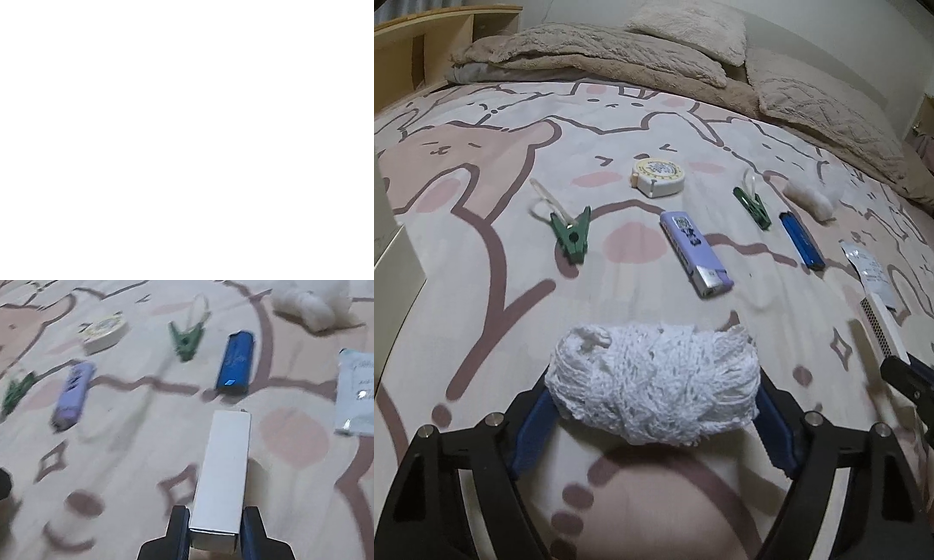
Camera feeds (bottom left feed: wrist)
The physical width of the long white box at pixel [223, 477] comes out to 1.9 centimetres.
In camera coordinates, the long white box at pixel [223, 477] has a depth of 12.7 centimetres.
